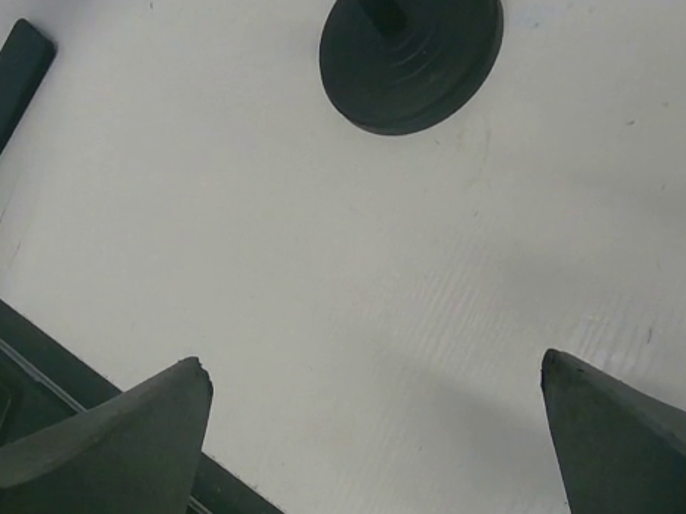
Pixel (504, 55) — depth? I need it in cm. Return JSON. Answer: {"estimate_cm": 31.2}
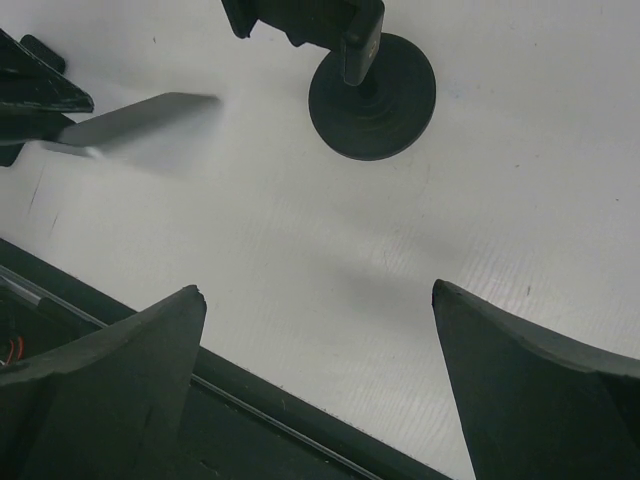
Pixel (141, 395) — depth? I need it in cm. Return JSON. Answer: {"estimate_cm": 9.8}
